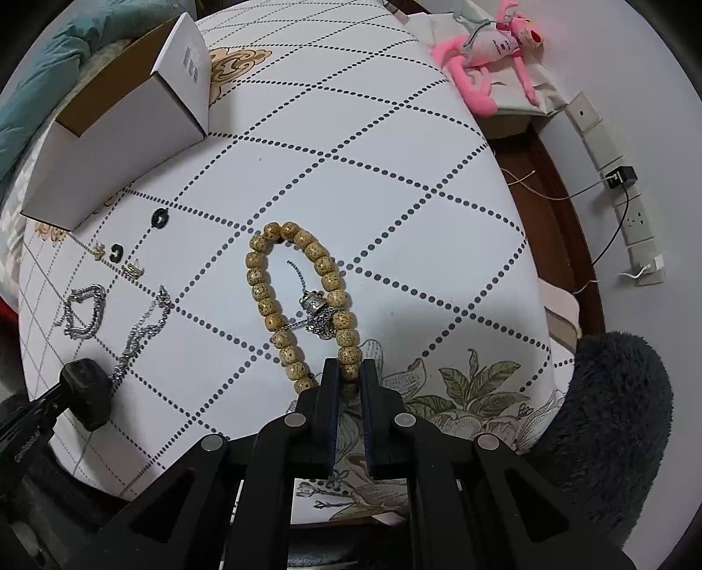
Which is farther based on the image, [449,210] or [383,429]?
[449,210]

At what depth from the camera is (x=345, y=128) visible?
0.141m

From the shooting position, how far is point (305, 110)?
143mm

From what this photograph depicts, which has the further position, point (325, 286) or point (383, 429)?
point (325, 286)

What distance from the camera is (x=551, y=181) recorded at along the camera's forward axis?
20.79 inches

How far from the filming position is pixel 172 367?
13.3cm

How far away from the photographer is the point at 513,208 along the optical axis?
0.132 m

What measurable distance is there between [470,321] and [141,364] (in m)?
0.199

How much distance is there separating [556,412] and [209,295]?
0.218 metres

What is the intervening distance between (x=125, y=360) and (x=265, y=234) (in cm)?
13.3

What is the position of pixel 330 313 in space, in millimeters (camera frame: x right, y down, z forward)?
(-9, 8, 130)

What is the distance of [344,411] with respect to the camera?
127 mm

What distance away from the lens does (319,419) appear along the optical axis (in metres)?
0.080

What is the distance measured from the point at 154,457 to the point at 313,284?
0.551 ft

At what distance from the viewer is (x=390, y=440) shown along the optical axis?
0.072 m

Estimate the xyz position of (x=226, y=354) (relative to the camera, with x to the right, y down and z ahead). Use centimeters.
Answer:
(-6.5, 3.0, 13.2)

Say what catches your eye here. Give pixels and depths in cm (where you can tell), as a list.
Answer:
- power strip (623, 206)
- small silver charm (317, 309): 13.1 cm
- tan bead bracelet (259, 281)
- pink plush toy (492, 48)
